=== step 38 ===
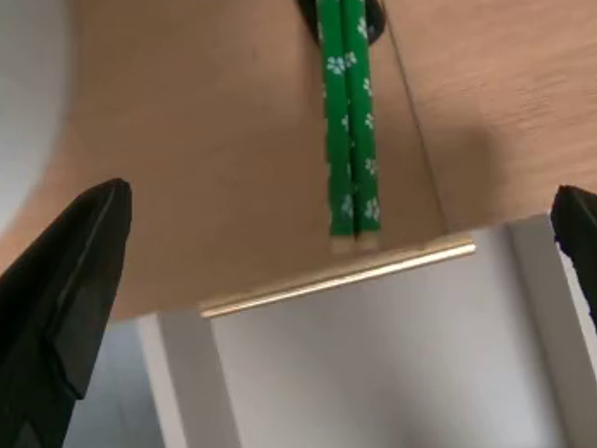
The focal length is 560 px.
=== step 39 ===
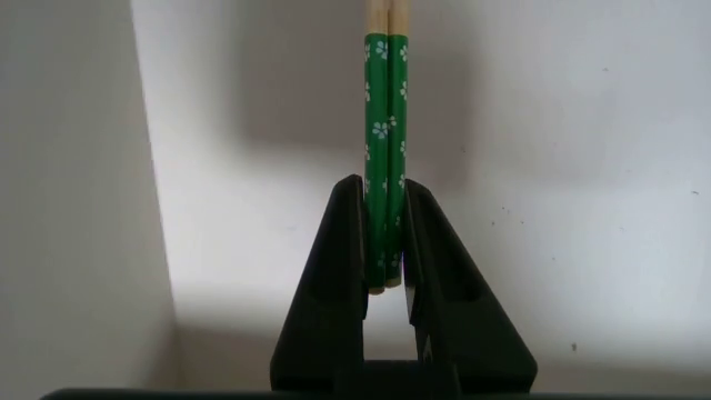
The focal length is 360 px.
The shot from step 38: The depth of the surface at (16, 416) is eight centimetres.
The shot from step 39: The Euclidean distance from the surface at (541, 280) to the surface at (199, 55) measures eighteen centimetres.
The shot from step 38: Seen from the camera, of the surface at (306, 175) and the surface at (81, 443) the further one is the surface at (81, 443).
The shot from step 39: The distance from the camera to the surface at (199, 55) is fourteen centimetres.
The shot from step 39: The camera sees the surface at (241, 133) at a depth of fifteen centimetres.
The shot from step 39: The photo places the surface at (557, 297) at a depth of seventeen centimetres.
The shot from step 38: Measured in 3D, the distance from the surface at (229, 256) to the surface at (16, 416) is ten centimetres.
